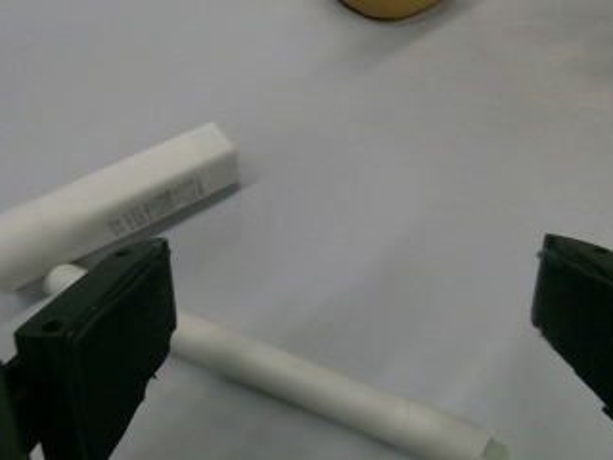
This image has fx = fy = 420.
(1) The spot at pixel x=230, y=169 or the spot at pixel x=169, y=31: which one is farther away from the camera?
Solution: spot at pixel x=169, y=31
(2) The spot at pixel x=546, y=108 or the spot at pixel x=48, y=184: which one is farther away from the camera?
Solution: spot at pixel x=546, y=108
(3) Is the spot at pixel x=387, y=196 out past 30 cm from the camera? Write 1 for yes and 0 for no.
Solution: 0
